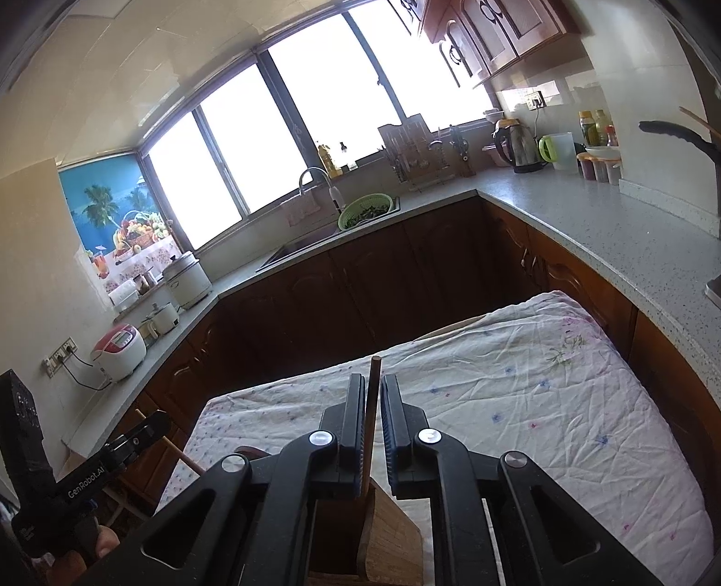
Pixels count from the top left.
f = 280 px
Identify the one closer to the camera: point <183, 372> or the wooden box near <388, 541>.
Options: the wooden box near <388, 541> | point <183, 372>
the wooden box near <388, 541>
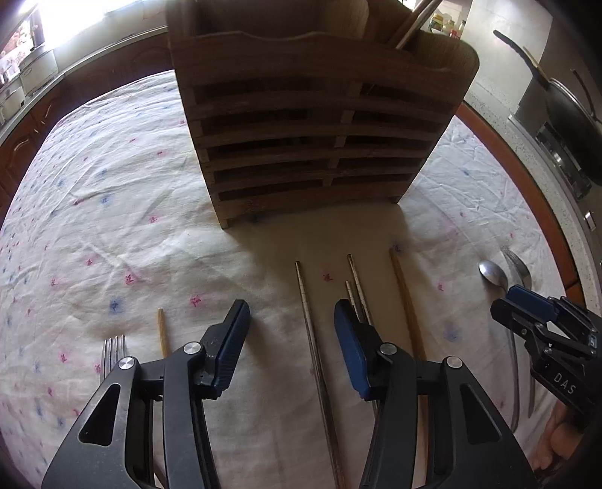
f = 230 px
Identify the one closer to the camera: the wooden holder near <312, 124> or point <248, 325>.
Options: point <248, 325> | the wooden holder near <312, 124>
the wooden holder near <312, 124>
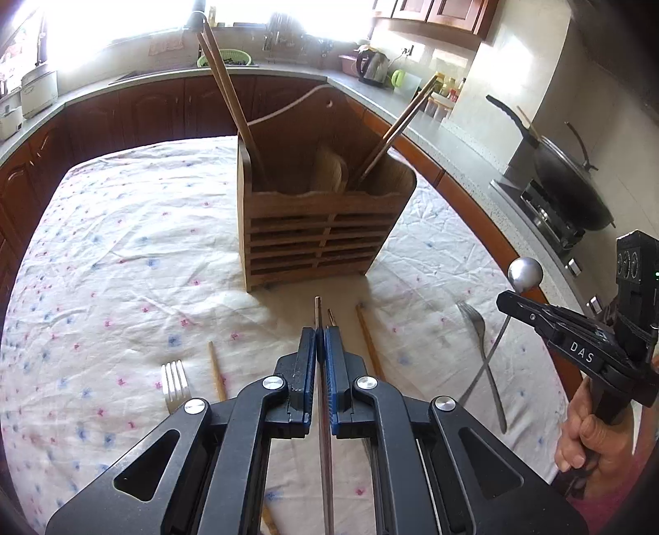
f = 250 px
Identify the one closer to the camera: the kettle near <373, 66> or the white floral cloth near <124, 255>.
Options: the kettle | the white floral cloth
the white floral cloth
